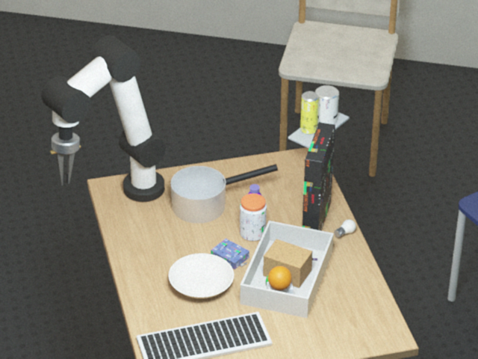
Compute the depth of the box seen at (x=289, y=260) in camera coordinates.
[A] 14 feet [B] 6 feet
A
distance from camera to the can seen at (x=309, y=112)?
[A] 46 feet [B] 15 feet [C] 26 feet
B
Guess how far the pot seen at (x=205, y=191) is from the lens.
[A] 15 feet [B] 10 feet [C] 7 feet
A
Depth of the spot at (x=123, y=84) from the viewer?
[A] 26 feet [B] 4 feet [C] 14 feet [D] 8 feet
C
